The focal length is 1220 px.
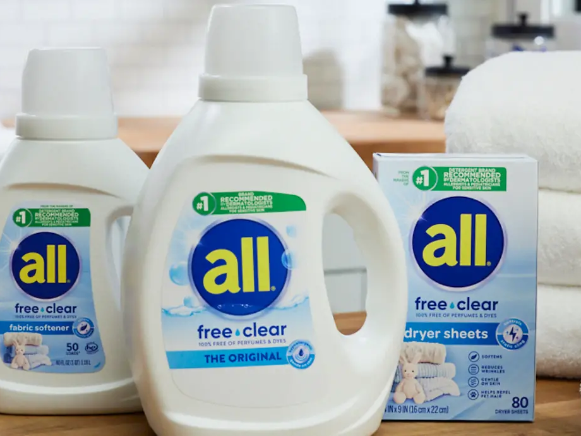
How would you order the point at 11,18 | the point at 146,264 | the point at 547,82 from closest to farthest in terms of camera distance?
the point at 146,264
the point at 547,82
the point at 11,18

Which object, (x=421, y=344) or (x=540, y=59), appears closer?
(x=421, y=344)

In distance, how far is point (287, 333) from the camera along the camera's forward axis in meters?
0.58

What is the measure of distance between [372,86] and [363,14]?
16 centimetres

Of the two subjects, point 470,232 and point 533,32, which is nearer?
point 470,232

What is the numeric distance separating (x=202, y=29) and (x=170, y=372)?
2.06 metres

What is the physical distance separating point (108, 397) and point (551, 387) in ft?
0.88

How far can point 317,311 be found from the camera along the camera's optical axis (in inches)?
23.1

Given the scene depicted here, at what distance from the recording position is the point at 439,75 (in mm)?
2388

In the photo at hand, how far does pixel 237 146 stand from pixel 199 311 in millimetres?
81

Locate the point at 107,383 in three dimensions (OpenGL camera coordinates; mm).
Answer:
(-100, -91, -665)

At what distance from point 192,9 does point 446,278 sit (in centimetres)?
199

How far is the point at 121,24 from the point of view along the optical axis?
249 centimetres

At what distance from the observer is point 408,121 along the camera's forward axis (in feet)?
7.89

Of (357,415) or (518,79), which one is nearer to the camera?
(357,415)

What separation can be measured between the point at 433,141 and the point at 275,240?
57.8 inches

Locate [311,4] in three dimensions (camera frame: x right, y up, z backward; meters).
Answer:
(0.04, 0.46, -2.69)

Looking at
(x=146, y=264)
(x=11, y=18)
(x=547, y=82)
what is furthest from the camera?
(x=11, y=18)

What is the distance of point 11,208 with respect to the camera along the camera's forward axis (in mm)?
645

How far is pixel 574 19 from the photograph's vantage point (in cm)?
250

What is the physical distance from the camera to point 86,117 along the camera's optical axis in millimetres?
639

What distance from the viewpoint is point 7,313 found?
0.66m

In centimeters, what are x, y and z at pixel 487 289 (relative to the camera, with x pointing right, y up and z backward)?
(10, -4, -66)
